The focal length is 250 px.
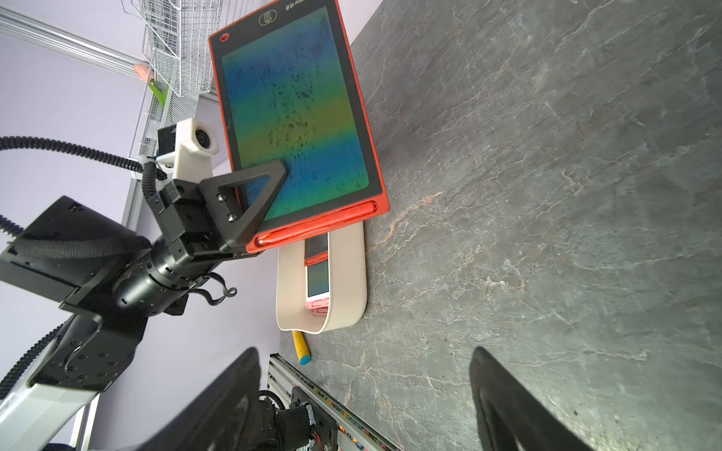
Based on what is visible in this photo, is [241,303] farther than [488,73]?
Yes

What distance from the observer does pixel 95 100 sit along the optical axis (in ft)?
2.02

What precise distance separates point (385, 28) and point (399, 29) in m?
0.05

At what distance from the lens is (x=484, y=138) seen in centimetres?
28.2

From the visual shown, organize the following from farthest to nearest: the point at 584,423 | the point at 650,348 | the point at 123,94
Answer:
the point at 123,94, the point at 584,423, the point at 650,348

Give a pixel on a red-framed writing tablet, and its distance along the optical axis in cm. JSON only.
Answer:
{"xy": [292, 110], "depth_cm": 22.7}

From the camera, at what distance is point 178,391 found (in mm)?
636

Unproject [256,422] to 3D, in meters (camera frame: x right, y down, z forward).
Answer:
(-0.184, 0.326, 0.434)

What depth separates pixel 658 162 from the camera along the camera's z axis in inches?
6.87

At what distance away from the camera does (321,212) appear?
8.32 inches

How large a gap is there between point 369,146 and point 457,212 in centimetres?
14.8

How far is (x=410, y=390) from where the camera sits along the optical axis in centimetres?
32.2

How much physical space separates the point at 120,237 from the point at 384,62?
0.45 meters

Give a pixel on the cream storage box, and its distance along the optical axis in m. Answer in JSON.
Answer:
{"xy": [347, 280], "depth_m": 0.396}

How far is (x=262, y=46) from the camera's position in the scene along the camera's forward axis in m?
0.24

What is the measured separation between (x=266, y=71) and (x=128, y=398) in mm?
773

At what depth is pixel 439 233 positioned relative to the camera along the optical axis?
31.7cm

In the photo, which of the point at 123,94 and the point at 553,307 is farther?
the point at 123,94

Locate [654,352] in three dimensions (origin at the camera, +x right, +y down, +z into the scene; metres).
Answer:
(0.191, 0.082, 0.166)
